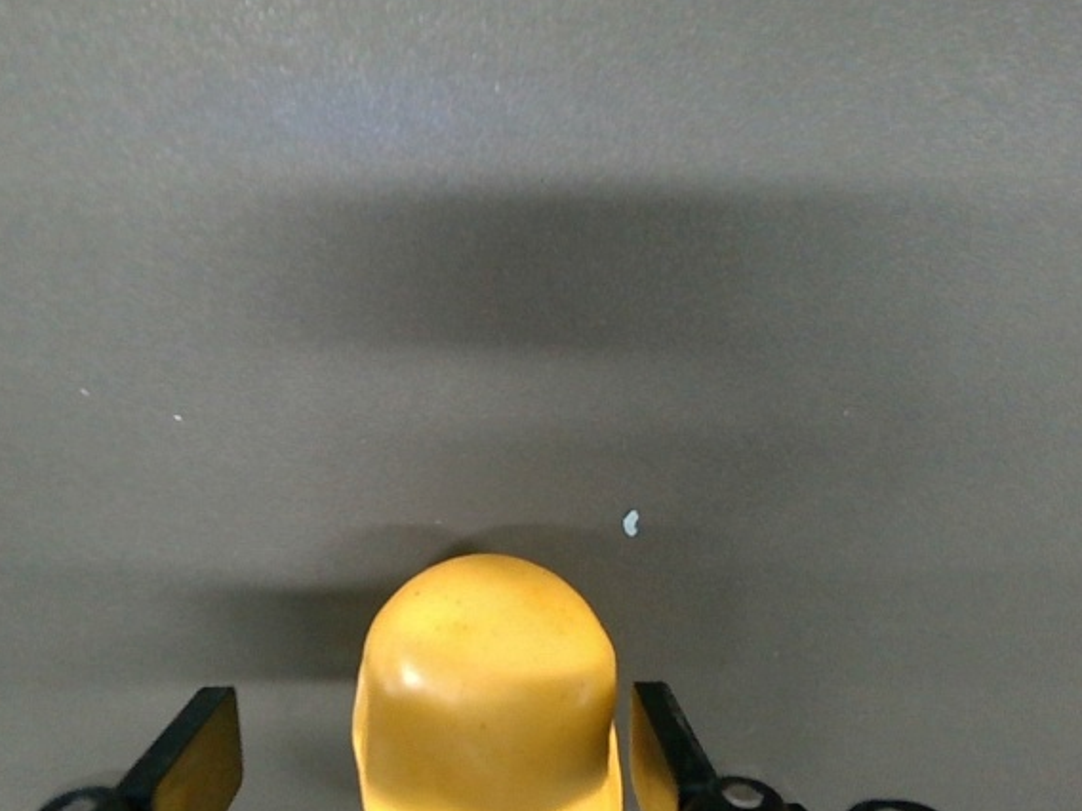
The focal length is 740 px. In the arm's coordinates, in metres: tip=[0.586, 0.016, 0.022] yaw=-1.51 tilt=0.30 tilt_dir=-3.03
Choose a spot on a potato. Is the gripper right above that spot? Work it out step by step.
Potato: pixel (486, 728)
Going straight down, the gripper lands at: (437, 738)
Gap right in the image ≈ 0.011 m
Gap up in the image ≈ 0.021 m
Image right, in the arm's axes = (cos(yaw), sin(yaw)) = (cos(-1.51), sin(-1.51)) = (0.061, -0.998)
Image up, in the arm's axes = (-sin(yaw), cos(yaw)) = (0.998, 0.061)
Move = gap right · image right + gap up · image up = 0.011 · (0.061, -0.998) + 0.021 · (0.998, 0.061) = (0.022, -0.010) m
Goal = tip + move = (0.586, 0.016) + (0.022, -0.010) = (0.608, 0.006) m
Length of the move = √(0.022² + (-0.010)²) = 0.024 m
Lined up (within 0.02 m)? 0.024 ≥ 0.02, so no
